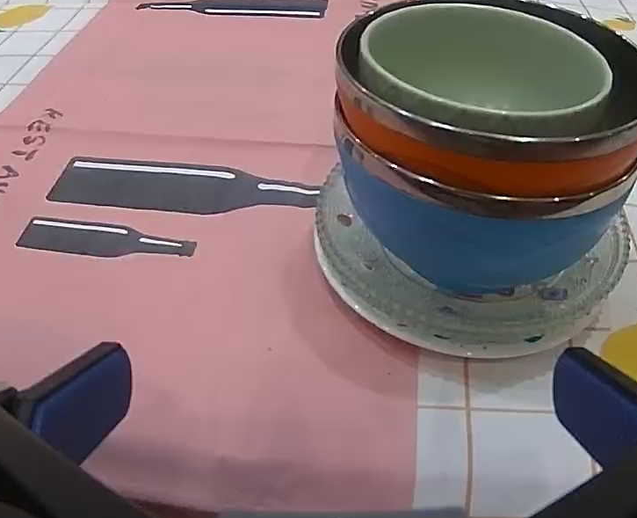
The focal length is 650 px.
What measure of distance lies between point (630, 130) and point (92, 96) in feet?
1.191

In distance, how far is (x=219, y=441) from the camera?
24.4cm

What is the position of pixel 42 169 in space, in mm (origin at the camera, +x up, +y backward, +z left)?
(51, -372, 167)

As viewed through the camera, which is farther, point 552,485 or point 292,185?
point 292,185

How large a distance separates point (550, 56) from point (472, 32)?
0.116 ft

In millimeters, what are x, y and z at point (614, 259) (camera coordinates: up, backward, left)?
(-2, -277, -133)

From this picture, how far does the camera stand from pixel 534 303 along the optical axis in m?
0.265

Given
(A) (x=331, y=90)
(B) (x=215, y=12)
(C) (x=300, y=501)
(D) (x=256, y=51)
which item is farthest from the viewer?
(B) (x=215, y=12)

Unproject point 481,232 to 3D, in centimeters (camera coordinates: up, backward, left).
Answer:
(0.9, -21.9, -5.5)

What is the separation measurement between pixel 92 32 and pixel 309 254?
0.333 meters

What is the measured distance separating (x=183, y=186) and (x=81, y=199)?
0.059 m

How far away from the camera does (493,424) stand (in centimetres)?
25.0

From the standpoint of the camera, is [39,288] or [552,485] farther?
[39,288]

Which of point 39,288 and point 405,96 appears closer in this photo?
point 405,96

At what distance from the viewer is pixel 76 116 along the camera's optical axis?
41.5cm

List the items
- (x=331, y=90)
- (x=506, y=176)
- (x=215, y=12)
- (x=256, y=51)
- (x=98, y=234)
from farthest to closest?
(x=215, y=12), (x=256, y=51), (x=331, y=90), (x=98, y=234), (x=506, y=176)

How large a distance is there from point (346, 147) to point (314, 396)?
9.9 cm

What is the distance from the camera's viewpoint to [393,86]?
21.3 centimetres

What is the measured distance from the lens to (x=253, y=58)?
1.557ft

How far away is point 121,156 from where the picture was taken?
38.1 centimetres

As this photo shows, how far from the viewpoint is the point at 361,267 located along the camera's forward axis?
0.935 ft

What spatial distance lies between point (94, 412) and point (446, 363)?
7.21 inches

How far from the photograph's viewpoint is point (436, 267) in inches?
9.77
